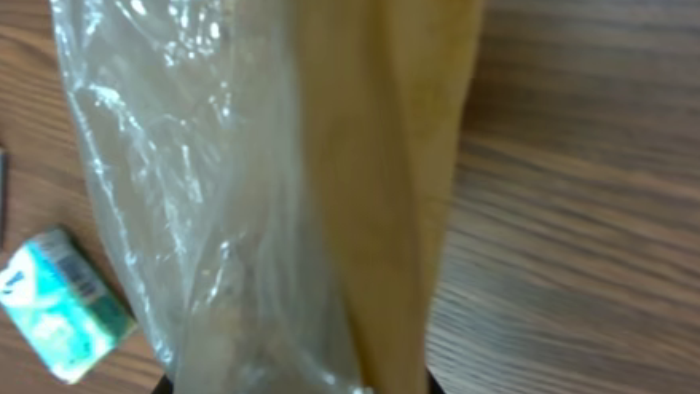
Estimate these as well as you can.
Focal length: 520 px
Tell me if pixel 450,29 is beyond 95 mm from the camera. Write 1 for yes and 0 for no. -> 1
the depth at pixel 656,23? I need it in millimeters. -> Somewhere near 175 mm.
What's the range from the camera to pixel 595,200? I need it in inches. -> It's roughly 7.9 in from the lens.
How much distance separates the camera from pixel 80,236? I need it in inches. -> It's roughly 11.3 in from the lens.
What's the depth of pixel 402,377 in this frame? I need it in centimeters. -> 7.4 cm from the camera.
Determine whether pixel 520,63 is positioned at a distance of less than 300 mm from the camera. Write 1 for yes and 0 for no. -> 1
